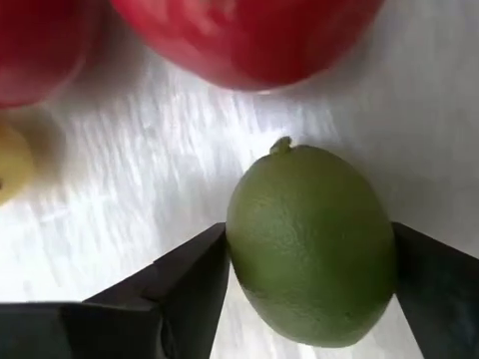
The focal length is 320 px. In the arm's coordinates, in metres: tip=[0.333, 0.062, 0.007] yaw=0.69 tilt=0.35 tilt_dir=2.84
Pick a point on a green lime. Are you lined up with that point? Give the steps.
Green lime: pixel (310, 244)
Going straight down, the gripper lands at: (306, 238)
Error right in the picture ≈ 0.004 m
Error up in the picture ≈ 0.006 m
Picture right, in the arm's axes = (cos(yaw), sin(yaw)) = (cos(0.69), sin(0.69)) = (0.771, 0.637)
Picture up, in the arm's axes = (-sin(yaw), cos(yaw)) = (-0.637, 0.771)
Move = error right × picture right + error up × picture up = 0.004 × (0.771, 0.637) + 0.006 × (-0.637, 0.771) = (-0.001, 0.007) m
New position = tip + move = (0.333, 0.062) + (-0.001, 0.007) = (0.332, 0.069) m
Distance to move = √((-0.001)² + 0.007²) = 0.007 m
Lined up (within 0.02 m)? 0.007 < 0.02, so yes
